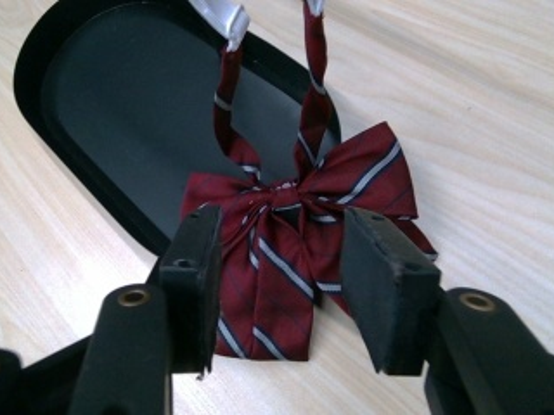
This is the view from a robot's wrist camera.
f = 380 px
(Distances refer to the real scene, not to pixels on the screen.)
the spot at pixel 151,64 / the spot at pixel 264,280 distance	215 mm.
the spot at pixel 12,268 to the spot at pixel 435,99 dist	328 mm.
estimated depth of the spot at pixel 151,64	308 mm.
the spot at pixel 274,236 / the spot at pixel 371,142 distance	73 mm.
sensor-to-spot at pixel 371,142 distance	210 mm.
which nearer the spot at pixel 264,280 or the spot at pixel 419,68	The spot at pixel 264,280.
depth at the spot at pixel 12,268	269 mm.
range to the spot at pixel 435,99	259 mm.
